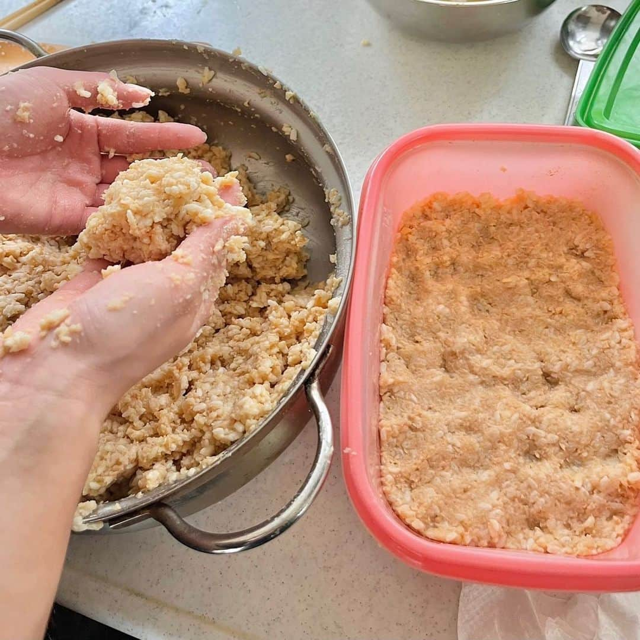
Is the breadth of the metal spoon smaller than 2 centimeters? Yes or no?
No

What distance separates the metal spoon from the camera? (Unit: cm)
69.7

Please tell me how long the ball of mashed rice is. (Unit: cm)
10.1

